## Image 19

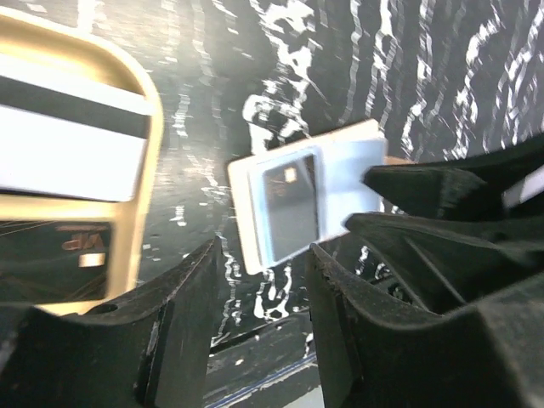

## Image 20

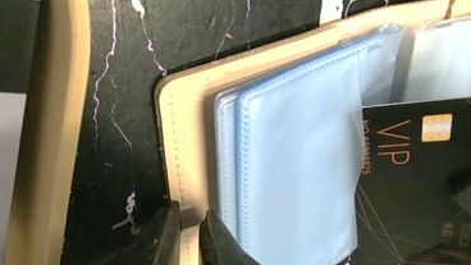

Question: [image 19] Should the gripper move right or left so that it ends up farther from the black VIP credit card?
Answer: right

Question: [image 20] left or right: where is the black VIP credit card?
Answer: right

